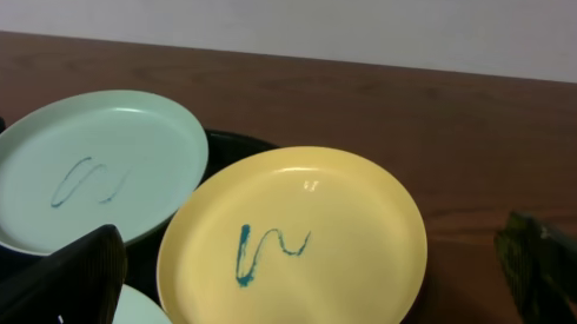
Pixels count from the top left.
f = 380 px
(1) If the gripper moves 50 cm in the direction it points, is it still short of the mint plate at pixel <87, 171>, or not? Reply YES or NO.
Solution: NO.
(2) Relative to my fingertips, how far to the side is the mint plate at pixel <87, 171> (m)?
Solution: 0.19 m left.
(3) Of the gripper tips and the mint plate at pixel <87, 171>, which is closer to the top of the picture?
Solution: The mint plate at pixel <87, 171>.
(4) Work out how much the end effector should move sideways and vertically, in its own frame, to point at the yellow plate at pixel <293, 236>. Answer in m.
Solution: 0.01 m left; 0.13 m down.
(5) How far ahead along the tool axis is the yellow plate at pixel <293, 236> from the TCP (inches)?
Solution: Around 6 in.
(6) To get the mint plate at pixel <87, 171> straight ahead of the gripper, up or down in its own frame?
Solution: Down.
